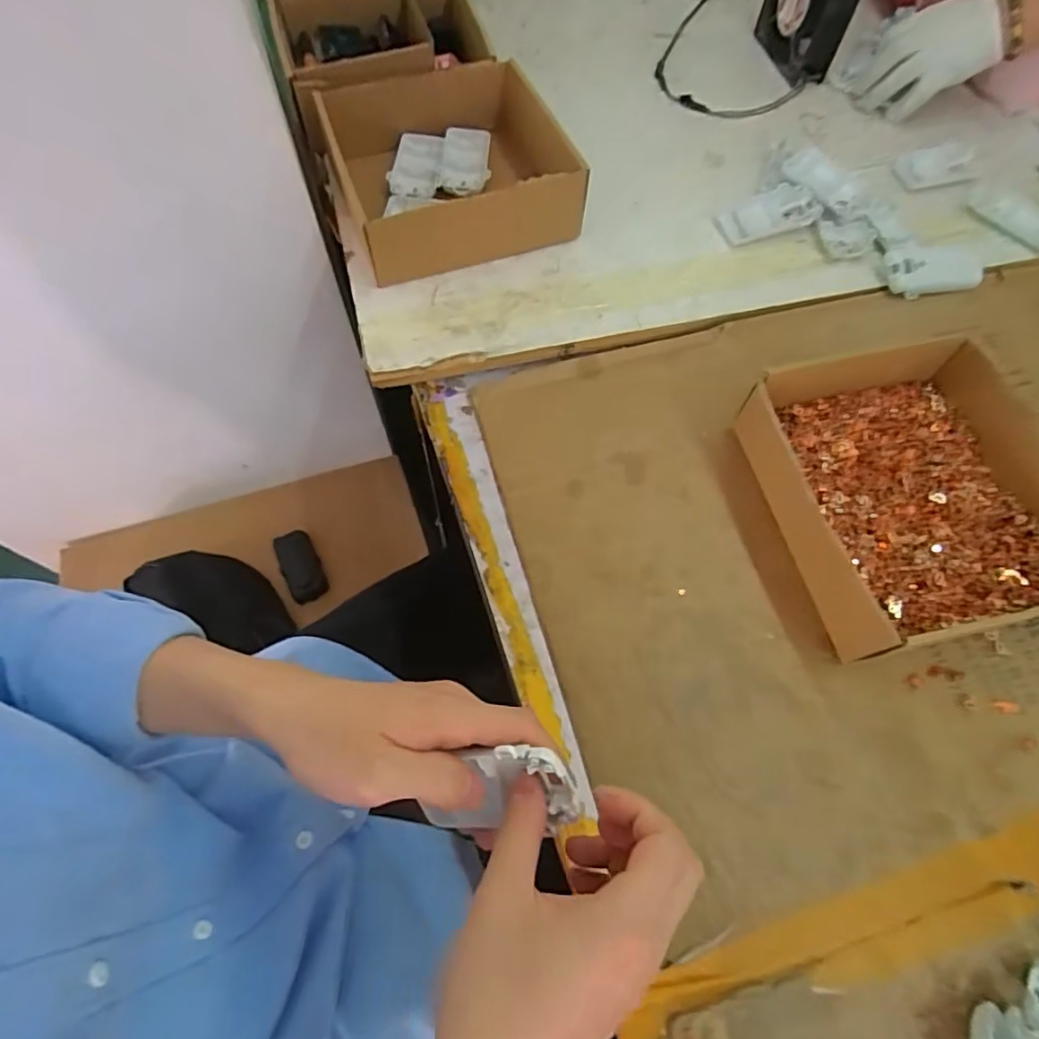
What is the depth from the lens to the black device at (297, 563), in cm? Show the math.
Edges: (288, 532), (315, 601)
Actual size across the line of sight ~ 10.9 cm
Apparent size = sqrt((315 - 288)**2 + (601 - 532)**2) = 74 px
Focal length ~ 590 px
Distance = focal length * actual size / apparent size = 590 * 10.9 / 74 = 86.9 cm
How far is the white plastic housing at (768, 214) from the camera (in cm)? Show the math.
Edges: (722, 237), (812, 196)
Actual size across the line of sight ~ 9.7 cm
Apparent size = sqrt((812 - 722)**2 + (237 - 196)**2) = 99 px
Distance = focal length * actual size / apparent size = 590 * 9.7 / 99 = 57.8 cm
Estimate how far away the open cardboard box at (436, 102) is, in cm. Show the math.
Edges: (349, 213), (582, 156)
Actual size across the line of sight ~ 23.2 cm
Apparent size = sqrt((582 - 349)**2 + (213 - 156)**2) = 240 px
Distance = focal length * actual size / apparent size = 590 * 23.2 / 240 = 57.0 cm
